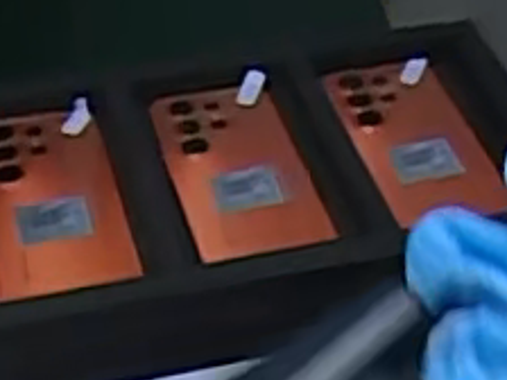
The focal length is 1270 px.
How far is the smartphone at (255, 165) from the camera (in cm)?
75.7
